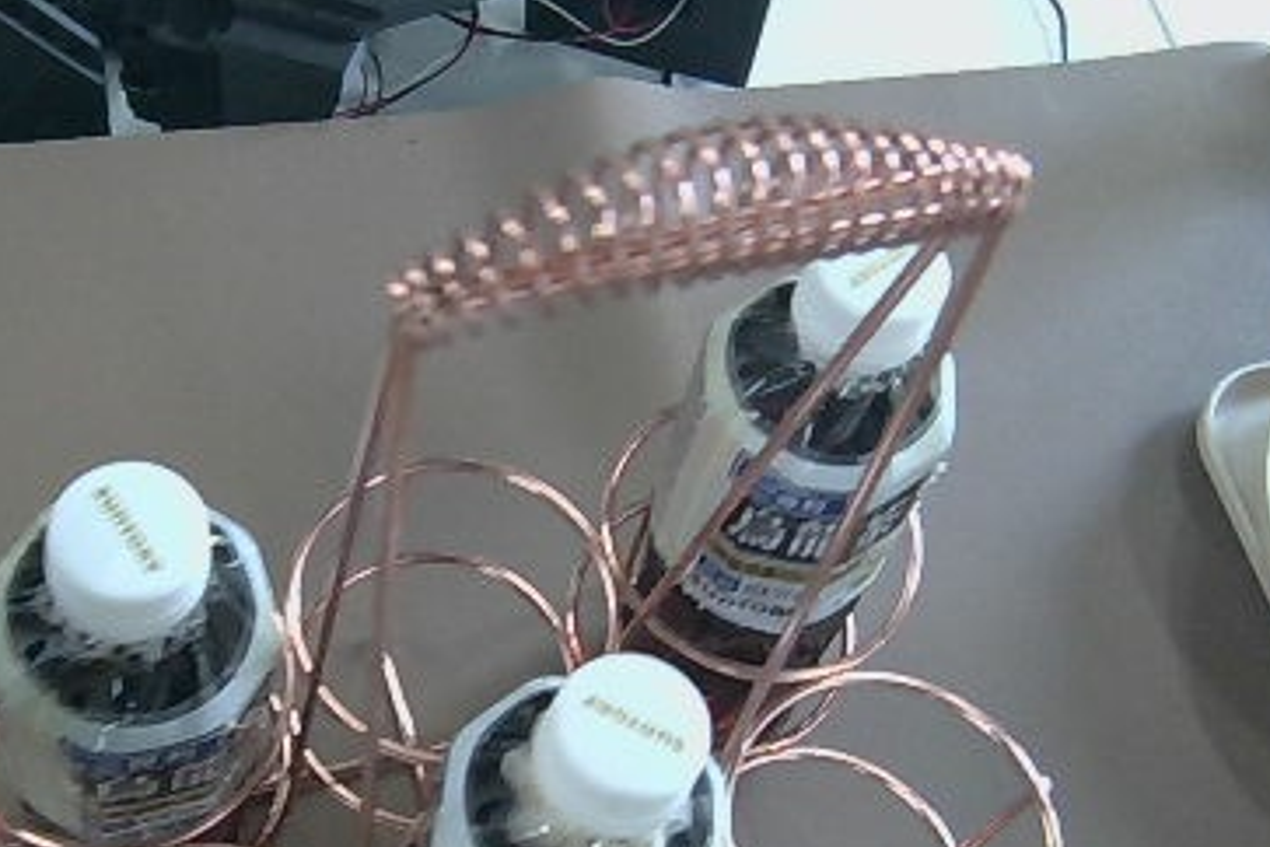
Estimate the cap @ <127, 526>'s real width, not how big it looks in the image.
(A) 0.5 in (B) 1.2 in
B
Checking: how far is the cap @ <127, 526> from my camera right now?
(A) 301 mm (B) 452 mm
A
